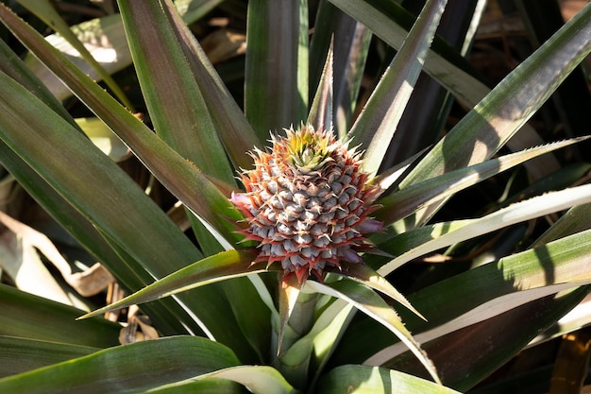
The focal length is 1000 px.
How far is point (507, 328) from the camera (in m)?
0.793
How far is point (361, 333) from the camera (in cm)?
79.8
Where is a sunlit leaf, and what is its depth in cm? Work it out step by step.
Position in the image: (192, 278)
Endpoints: (80, 317), (254, 257)
Size in the image = √((254 − 80)² + (317 − 257)²) = 184 px
True size ≈ 11.7 cm
Depth = focal length × true size / size in the image = 1000 × 11.7 / 184 = 63.6 cm
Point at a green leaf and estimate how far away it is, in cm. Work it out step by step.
Position in the image: (455, 182)
Endpoints: (376, 213), (587, 137)
Size in the image = √((587 − 376)² + (213 − 137)²) = 224 px
True size ≈ 14.9 cm
Depth = focal length × true size / size in the image = 1000 × 14.9 / 224 = 66.5 cm
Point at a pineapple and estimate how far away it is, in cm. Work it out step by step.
Position in the image: (308, 202)
Endpoints: (293, 128), (321, 280)
Size in the image = √((321 − 293)² + (280 − 128)²) = 155 px
True size ≈ 10.3 cm
Depth = focal length × true size / size in the image = 1000 × 10.3 / 155 = 66.5 cm
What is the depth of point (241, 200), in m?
0.682
